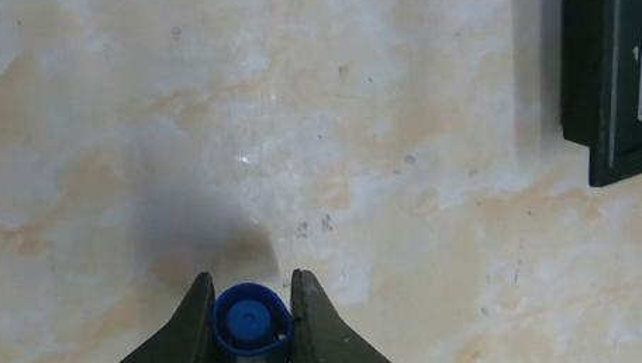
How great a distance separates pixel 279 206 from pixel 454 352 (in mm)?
81

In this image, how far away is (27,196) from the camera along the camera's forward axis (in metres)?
0.126

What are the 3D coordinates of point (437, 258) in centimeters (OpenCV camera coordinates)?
(3.3, 2.3, 18.0)

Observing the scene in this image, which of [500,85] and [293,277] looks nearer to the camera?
[293,277]

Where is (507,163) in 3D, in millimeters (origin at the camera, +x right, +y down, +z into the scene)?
(53, -5, 182)

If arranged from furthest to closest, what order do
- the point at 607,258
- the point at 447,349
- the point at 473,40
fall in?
the point at 607,258
the point at 447,349
the point at 473,40

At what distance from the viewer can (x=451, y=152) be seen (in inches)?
6.78

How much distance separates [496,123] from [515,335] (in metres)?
0.074

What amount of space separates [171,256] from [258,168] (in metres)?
0.030

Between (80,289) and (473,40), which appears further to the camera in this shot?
(473,40)

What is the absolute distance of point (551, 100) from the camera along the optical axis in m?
0.183

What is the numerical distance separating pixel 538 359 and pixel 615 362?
3.9cm

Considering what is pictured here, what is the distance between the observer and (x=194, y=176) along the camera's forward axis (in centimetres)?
14.1

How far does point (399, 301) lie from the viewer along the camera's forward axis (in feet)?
0.586

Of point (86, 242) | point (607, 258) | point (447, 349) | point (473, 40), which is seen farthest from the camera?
point (607, 258)

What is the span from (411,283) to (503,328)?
4.3 cm

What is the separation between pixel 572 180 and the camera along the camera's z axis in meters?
0.195

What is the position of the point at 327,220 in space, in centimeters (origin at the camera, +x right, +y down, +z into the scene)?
(0.1, 1.0, 16.1)

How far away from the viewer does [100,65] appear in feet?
0.413

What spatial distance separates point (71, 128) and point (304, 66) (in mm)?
56

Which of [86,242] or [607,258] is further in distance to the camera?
[607,258]

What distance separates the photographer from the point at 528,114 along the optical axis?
18.1cm

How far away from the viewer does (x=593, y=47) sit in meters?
0.161
